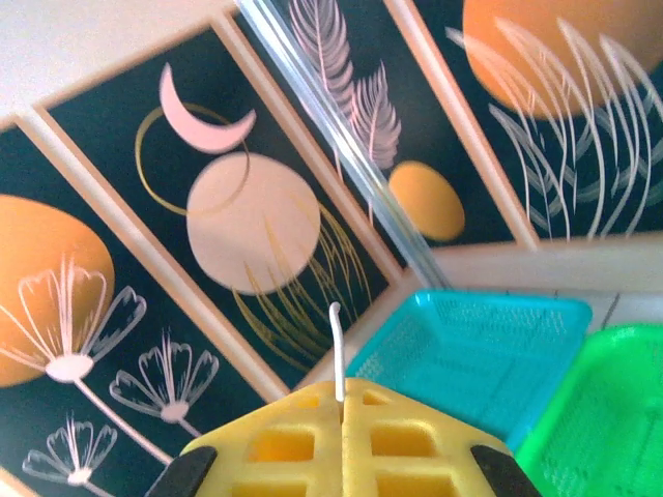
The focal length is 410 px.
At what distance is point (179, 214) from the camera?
680 millimetres

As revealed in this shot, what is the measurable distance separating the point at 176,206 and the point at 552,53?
22.75 inches

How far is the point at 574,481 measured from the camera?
42.7 cm

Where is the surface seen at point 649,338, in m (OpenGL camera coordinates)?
(0.351, -0.094, -0.448)

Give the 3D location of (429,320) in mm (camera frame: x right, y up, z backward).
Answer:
(190, -131, -793)

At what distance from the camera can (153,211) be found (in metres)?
0.659

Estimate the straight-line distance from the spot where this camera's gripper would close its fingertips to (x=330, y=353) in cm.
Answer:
73.3

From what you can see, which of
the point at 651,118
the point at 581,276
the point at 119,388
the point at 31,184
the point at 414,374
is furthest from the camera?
the point at 414,374

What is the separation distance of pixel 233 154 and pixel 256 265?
0.202 metres

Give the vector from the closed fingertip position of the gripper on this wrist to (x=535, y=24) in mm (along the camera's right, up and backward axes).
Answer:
(236, 301, -380)

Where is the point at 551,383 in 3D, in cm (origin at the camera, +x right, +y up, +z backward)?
(24.9, -14.8, -45.8)

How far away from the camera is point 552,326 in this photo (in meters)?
0.580

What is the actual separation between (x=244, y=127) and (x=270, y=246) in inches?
8.70

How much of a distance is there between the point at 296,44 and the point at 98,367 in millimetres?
646

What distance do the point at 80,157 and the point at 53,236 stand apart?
123 mm

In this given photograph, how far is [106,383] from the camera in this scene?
61.4cm

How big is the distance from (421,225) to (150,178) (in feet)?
1.729

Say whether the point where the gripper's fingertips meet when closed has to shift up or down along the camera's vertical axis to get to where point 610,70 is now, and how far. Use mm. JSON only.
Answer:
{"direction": "up", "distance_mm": 238}

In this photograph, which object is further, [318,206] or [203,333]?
[318,206]

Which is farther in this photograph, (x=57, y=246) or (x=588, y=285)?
(x=588, y=285)

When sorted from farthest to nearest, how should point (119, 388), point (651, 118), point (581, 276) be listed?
point (581, 276) > point (119, 388) > point (651, 118)

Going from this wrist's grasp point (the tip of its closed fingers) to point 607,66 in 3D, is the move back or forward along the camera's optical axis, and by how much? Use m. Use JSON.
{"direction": "forward", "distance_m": 0.359}

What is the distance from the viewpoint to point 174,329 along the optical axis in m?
0.667

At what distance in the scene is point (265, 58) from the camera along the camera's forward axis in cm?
76.3

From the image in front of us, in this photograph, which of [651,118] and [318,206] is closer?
[651,118]

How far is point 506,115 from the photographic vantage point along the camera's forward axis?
57.3 cm

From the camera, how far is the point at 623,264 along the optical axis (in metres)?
0.598
